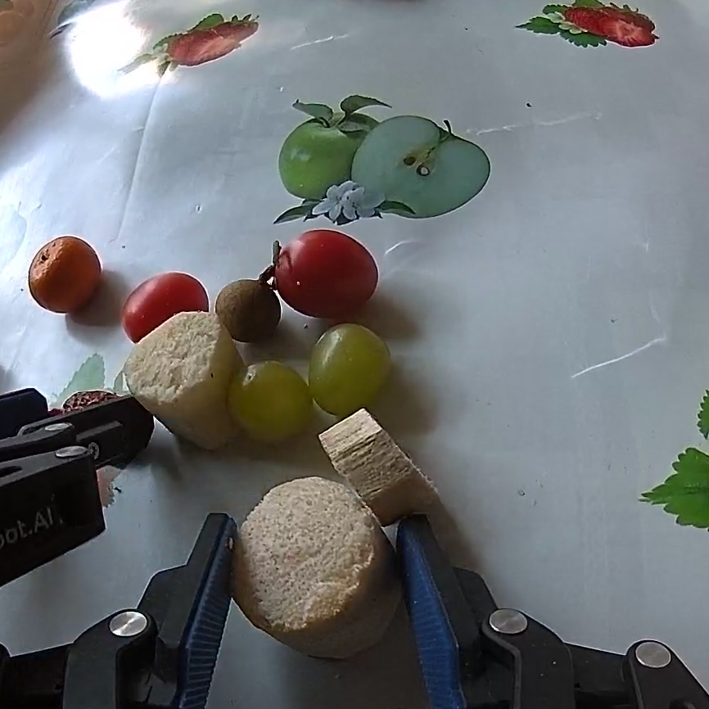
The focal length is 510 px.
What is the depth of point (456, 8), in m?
0.233
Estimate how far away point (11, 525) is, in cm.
7.9
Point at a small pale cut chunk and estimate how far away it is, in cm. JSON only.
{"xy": [179, 372], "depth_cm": 13.9}
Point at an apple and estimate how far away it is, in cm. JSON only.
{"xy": [425, 169], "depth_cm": 19.0}
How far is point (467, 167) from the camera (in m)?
0.185
